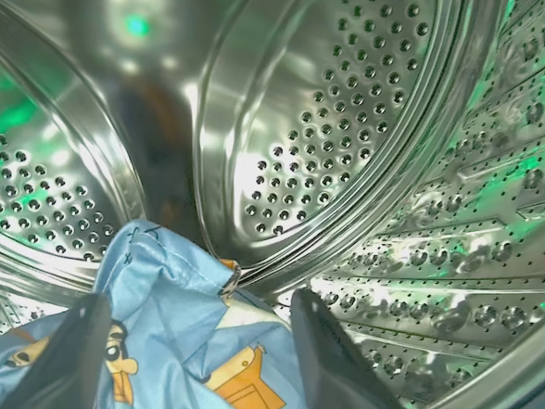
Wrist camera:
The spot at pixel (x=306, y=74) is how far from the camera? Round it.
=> 38 centimetres
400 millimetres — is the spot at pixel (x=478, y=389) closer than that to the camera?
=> Yes
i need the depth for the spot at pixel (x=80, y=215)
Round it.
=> 41 centimetres
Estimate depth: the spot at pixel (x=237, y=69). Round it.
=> 35 centimetres
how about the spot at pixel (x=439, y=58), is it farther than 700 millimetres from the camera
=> No
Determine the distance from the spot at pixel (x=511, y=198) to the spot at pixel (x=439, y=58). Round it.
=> 14 centimetres
